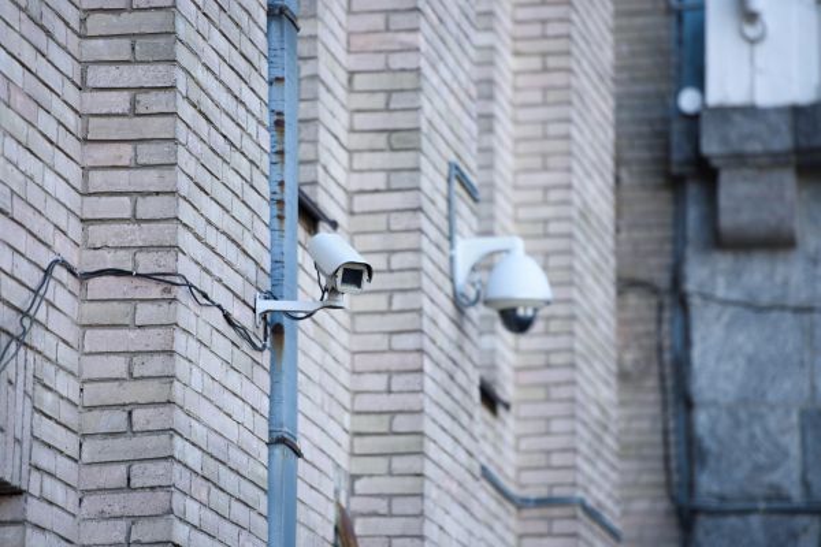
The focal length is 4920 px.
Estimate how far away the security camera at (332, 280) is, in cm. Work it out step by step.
Endpoints: (342, 236), (258, 319)
True span: about 36.4 cm
Span in the image = sqrt((342 - 258)^2 + (319 - 236)^2) = 118 px
Depth = focal length * true span / span in the image = 4920 * 36.4 / 118 = 1517.7 cm
